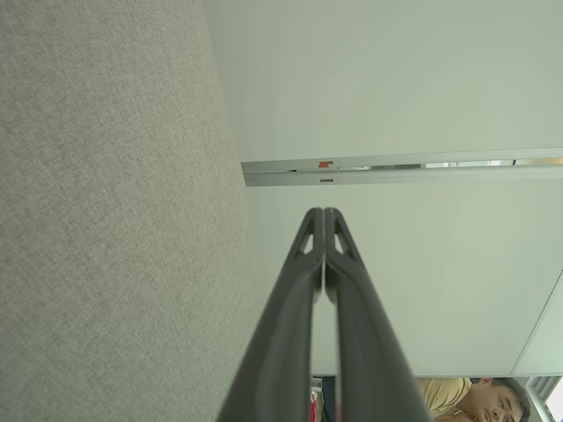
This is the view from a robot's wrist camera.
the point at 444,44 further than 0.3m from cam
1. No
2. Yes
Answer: 2
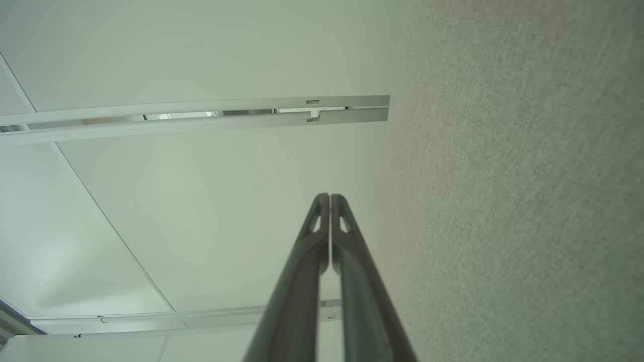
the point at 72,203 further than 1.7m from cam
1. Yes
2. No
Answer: 2
